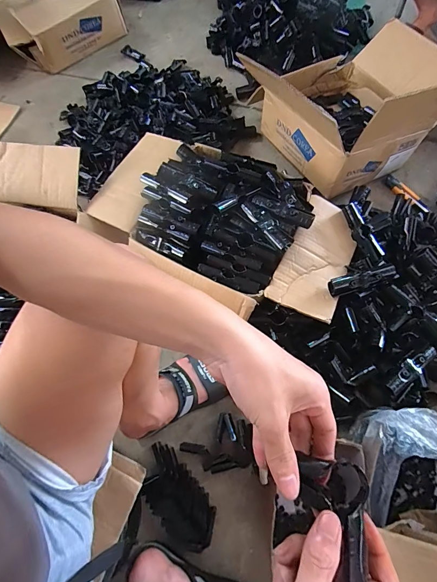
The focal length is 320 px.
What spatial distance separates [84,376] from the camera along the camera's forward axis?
36.1 centimetres

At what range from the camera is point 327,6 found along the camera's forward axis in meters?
0.925

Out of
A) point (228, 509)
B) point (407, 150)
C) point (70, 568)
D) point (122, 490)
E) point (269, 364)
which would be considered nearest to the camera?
point (269, 364)

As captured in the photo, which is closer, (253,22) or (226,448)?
(226,448)

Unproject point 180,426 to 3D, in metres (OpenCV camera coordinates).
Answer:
(-0.075, 0.274, 0.692)

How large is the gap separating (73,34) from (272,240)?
3.240 feet

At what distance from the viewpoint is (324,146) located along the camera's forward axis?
717mm

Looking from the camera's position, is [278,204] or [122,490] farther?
[278,204]

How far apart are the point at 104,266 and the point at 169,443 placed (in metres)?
0.536

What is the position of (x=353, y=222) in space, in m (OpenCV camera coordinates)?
(0.289, -0.148, 0.670)

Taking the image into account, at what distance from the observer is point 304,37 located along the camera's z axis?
3.066ft

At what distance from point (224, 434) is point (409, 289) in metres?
0.469

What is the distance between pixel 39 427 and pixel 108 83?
3.088ft

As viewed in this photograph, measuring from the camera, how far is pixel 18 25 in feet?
3.277

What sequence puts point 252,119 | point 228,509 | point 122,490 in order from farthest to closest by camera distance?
point 252,119, point 228,509, point 122,490

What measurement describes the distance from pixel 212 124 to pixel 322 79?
0.331m

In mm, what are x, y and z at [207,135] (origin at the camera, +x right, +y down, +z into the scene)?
(-28, -423, 846)

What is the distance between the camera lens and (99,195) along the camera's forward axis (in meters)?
0.746

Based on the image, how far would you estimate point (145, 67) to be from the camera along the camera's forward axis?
1.004 meters

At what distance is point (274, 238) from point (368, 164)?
34.5cm

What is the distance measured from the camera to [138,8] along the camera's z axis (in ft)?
3.774

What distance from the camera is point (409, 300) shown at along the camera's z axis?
0.623 metres

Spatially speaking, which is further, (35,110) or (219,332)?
(35,110)
